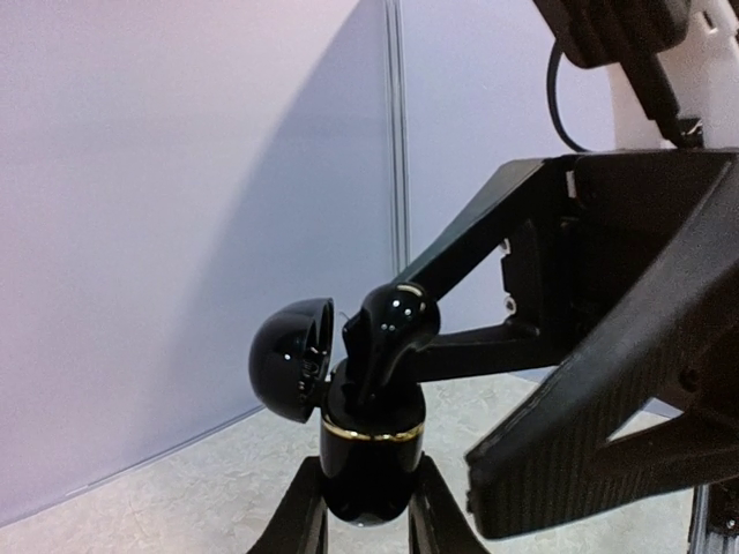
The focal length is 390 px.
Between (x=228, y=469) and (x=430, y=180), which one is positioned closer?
(x=228, y=469)

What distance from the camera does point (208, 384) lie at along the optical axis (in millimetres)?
619

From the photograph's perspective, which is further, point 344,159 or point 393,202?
point 393,202

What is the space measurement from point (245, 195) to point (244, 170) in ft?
0.139

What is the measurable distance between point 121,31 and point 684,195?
622mm

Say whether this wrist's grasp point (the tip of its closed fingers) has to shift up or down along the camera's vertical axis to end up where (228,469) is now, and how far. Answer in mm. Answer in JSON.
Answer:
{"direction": "down", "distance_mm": 247}

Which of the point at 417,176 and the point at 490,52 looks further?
the point at 417,176

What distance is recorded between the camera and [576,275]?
110 mm

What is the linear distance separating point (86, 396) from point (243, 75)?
1.828 feet

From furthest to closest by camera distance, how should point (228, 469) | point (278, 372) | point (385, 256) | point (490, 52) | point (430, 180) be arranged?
1. point (385, 256)
2. point (430, 180)
3. point (490, 52)
4. point (228, 469)
5. point (278, 372)

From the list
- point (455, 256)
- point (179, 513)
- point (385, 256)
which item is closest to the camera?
point (455, 256)

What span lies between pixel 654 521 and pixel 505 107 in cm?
73.7

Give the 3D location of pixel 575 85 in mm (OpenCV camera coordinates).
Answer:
(376, -333, 585)

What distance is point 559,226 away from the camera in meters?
0.105

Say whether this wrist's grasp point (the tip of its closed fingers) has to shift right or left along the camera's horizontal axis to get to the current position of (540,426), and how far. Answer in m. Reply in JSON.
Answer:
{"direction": "right", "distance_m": 0.020}

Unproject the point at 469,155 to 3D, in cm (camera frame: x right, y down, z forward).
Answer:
(21.3, -24.0, 77.2)

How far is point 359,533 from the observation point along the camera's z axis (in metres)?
0.410

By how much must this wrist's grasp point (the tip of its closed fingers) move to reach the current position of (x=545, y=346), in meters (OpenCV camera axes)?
(0.055, -0.030, 0.018)

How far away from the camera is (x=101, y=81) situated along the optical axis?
1.336 feet

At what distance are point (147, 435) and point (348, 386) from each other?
63.4cm

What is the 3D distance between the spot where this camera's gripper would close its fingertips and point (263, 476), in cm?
50.6

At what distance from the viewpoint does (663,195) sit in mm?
72

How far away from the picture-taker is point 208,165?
1.839ft

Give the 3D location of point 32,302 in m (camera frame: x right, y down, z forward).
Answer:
(-0.441, 0.042, 0.390)

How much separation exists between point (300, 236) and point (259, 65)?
12.57 inches

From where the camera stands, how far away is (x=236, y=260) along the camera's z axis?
2.064 ft

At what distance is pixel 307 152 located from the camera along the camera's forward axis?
0.700 metres
